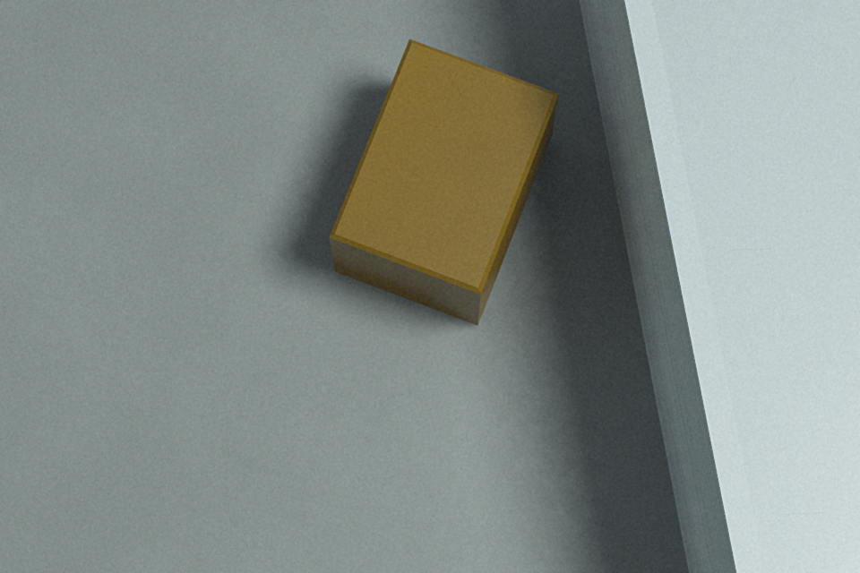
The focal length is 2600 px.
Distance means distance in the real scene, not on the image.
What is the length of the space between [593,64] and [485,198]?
0.055 meters

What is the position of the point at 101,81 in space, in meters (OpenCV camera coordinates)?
(-0.072, -0.045, 0.574)

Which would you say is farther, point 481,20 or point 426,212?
point 481,20

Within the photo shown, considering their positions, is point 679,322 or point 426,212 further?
point 426,212

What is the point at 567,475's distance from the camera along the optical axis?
1.821ft

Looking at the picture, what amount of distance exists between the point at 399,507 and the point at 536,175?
0.078 meters

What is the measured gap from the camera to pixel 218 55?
0.575 m

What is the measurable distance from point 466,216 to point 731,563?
9.6 centimetres

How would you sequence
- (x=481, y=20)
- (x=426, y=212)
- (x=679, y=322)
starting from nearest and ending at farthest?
(x=679, y=322)
(x=426, y=212)
(x=481, y=20)

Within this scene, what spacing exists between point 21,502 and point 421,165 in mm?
113

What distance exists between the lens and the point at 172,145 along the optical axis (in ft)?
1.872

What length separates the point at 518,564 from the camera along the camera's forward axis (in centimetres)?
55.1

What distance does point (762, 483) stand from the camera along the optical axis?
21.72 inches

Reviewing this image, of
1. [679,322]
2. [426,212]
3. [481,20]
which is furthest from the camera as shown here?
[481,20]

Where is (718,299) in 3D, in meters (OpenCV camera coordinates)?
(0.062, 0.003, 0.560)

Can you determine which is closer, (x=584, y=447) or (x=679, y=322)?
(x=679, y=322)

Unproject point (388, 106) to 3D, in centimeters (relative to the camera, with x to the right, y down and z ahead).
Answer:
(-0.9, -3.7, 53.6)

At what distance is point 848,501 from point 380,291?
0.360ft

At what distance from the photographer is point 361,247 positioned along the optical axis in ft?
1.742

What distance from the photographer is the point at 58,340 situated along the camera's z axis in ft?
1.842

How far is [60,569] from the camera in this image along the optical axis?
0.551m

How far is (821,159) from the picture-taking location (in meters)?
0.567

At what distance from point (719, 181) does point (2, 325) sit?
15.8cm
